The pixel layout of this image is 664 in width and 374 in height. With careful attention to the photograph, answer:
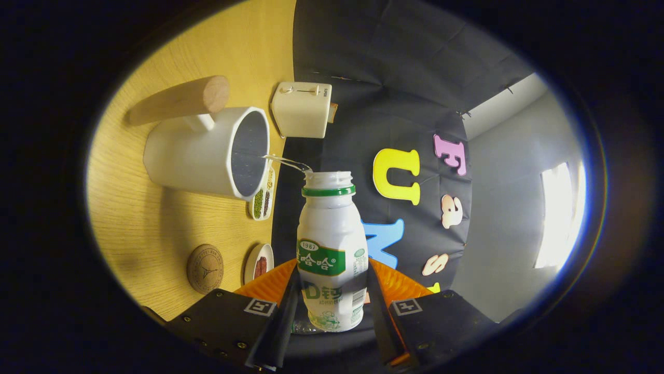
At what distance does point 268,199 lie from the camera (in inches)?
19.74

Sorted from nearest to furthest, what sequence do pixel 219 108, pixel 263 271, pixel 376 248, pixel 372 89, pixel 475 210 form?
pixel 219 108 → pixel 263 271 → pixel 376 248 → pixel 372 89 → pixel 475 210

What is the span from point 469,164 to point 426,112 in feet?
1.92

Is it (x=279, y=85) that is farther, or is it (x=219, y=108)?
(x=279, y=85)

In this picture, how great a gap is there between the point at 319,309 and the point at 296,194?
0.71m

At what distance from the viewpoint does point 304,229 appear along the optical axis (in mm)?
108

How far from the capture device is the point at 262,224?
0.49 metres

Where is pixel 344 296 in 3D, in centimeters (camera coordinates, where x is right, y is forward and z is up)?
(0.6, 10.4, -8.7)

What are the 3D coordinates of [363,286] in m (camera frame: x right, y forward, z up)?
(0.022, 0.116, -0.085)

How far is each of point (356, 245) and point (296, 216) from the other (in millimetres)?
697

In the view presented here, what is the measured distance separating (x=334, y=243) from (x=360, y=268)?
1.34 inches

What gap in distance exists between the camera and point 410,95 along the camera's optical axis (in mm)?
996

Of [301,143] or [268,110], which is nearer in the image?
[268,110]

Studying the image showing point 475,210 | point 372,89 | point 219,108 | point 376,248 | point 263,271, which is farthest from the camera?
point 475,210

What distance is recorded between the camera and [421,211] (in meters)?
0.89

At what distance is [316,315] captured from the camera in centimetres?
11.2

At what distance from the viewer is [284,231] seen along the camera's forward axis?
2.467 feet

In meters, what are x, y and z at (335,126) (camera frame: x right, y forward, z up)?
(-0.002, 0.876, 0.427)

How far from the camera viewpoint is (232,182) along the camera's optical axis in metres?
0.10

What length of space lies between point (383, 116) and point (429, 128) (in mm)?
379

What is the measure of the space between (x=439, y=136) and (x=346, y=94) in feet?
2.42

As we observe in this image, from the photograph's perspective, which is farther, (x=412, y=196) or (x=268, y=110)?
(x=412, y=196)

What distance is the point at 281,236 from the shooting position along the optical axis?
74.7cm
